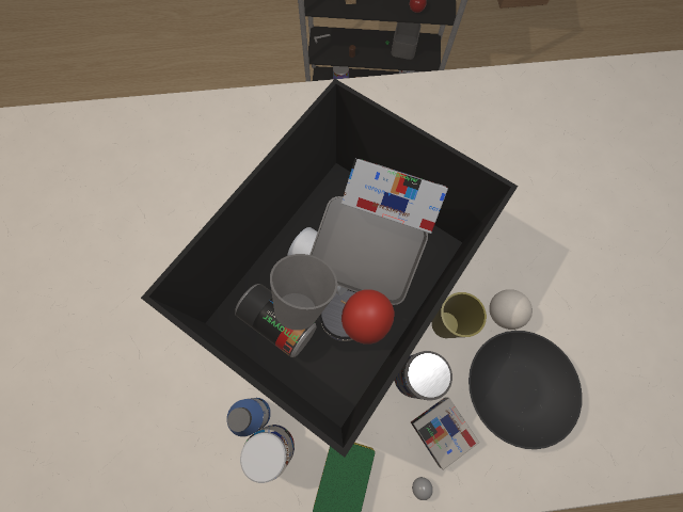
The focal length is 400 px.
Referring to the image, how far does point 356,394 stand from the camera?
653mm

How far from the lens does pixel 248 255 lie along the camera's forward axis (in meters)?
0.673

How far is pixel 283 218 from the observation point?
0.713 meters

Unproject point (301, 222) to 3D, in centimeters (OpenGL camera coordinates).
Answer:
(-7.5, 6.3, -74.6)

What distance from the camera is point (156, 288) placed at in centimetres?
48.4

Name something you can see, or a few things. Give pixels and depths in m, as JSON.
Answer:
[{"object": "bottle", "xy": [248, 416], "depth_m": 0.537}, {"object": "jar", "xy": [267, 453], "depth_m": 0.537}, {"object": "ball", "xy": [422, 489], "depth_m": 0.588}, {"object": "box", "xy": [394, 195], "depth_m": 0.518}]

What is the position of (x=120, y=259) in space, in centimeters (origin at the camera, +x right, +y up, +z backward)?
(-40.1, -0.7, -72.3)

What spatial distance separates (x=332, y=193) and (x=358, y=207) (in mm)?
245

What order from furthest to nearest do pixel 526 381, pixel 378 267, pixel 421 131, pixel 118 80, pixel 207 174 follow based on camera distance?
pixel 118 80, pixel 207 174, pixel 526 381, pixel 378 267, pixel 421 131

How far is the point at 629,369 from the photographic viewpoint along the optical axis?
673mm

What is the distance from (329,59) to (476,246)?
144.6 centimetres

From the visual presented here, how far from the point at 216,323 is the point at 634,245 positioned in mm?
774

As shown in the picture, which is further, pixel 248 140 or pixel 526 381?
pixel 248 140

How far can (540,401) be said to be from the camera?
65.2cm

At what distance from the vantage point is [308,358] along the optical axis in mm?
670

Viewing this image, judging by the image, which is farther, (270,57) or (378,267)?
(270,57)

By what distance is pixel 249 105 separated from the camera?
0.829m

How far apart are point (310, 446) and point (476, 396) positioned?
27.6 centimetres
